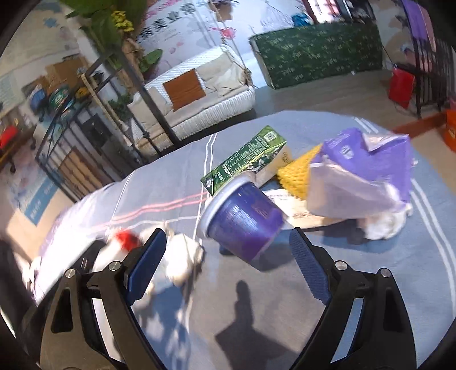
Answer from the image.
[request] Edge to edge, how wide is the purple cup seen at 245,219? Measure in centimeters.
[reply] Approximately 6 cm
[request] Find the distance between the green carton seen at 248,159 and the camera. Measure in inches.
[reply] Approximately 8 in
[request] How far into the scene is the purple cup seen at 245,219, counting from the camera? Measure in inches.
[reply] Approximately 5 in
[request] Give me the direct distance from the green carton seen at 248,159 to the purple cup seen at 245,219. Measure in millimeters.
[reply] Approximately 96 mm
